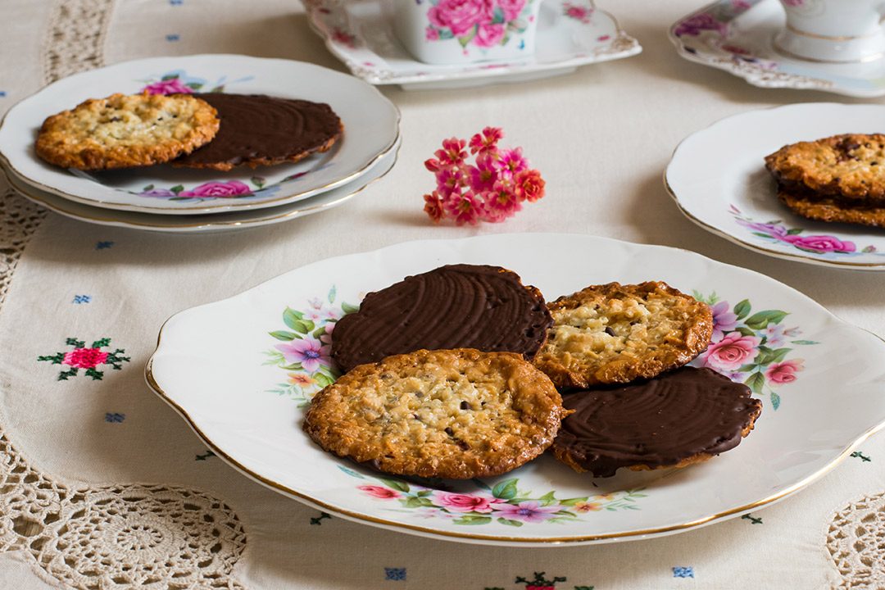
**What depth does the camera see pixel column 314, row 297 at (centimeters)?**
From the lens, pixel column 314, row 297 is about 52.0 centimeters away.

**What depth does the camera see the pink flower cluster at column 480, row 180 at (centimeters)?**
From the lens, the pink flower cluster at column 480, row 180 is about 60.7 centimeters away.

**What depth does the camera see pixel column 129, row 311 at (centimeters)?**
From the lens, pixel column 129, row 311 is about 54.8 centimeters away.

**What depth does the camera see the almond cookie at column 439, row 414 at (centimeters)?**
From the lens, the almond cookie at column 439, row 414 is about 44.9 centimeters away.

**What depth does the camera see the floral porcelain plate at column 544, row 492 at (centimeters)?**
From the lens, the floral porcelain plate at column 544, row 492 is about 44.2 centimeters away.

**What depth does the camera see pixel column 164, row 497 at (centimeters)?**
From the lens, pixel column 164, row 497 is about 45.4 centimeters away.

